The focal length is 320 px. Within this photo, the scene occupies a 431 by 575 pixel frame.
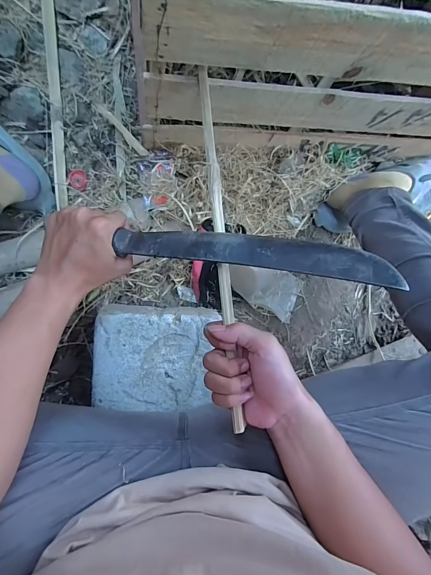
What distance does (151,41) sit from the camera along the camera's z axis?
0.31 meters

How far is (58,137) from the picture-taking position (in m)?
0.55

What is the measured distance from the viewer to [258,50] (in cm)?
33.4

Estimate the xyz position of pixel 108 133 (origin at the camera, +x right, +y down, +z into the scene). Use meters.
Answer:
(-0.196, -0.282, 0.576)

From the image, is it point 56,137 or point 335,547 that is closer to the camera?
point 335,547

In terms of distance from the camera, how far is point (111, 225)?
0.34 m

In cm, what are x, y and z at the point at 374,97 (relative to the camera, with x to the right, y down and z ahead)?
(21.7, -26.1, 43.2)

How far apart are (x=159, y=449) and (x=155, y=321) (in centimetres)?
18.7

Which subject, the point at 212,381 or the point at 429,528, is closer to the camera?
the point at 212,381

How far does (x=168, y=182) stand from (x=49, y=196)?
21.0cm

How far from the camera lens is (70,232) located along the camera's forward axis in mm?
335

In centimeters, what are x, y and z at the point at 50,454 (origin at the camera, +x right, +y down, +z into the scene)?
(-16.4, 16.6, 31.4)

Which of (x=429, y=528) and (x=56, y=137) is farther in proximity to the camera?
(x=429, y=528)

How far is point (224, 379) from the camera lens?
0.31 metres

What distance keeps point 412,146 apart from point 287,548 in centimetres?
67.5

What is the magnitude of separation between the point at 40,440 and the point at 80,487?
0.202 feet

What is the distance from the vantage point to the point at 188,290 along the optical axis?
588mm

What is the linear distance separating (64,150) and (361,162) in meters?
0.56

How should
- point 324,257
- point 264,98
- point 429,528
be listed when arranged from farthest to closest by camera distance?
point 429,528 > point 264,98 > point 324,257

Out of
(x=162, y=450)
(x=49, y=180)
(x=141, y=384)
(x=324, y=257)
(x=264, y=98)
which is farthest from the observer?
(x=49, y=180)

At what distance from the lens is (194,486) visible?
0.31 metres

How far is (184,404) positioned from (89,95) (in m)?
0.56

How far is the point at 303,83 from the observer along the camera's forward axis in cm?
64.3
